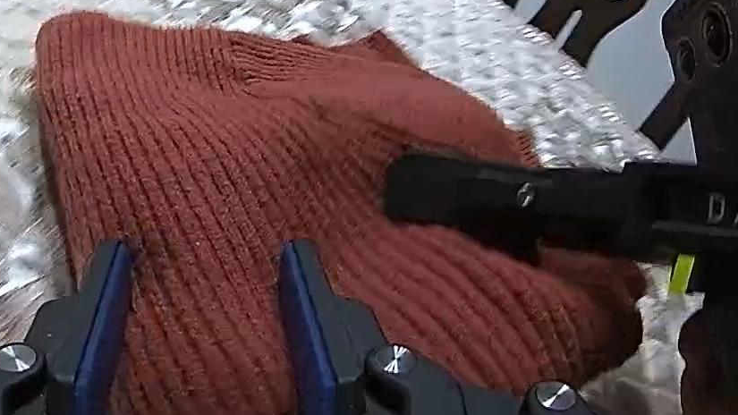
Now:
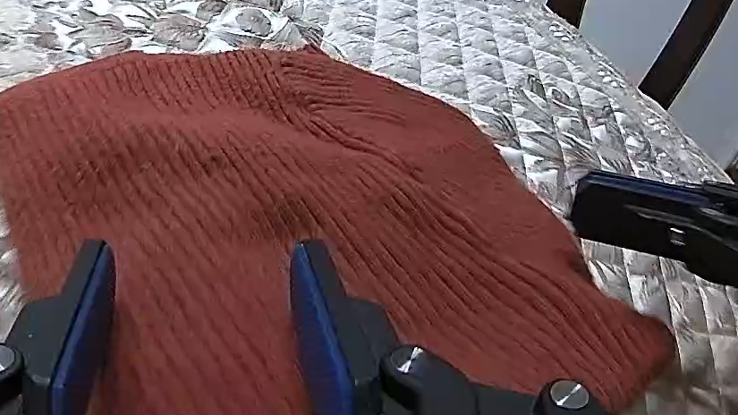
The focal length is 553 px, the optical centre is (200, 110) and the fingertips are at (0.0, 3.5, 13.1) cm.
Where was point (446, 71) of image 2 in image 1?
[480, 81]
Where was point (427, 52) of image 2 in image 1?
[464, 64]
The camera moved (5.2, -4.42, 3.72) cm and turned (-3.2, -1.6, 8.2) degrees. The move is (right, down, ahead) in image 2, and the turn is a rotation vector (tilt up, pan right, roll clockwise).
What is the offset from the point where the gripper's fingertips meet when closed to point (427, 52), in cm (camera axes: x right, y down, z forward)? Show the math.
In image 1: (464, 64)
Lens distortion: too large to triangulate
Depth: about 31.0 cm
Right of the camera: about 13.5 cm
Down from the camera: about -3.5 cm
Offset = (right, down, depth) - fingertips = (13.5, -3.5, 31.0) - (0.0, 3.5, 13.1) = (13.5, -7.0, 17.9) cm
Between the fingers? no
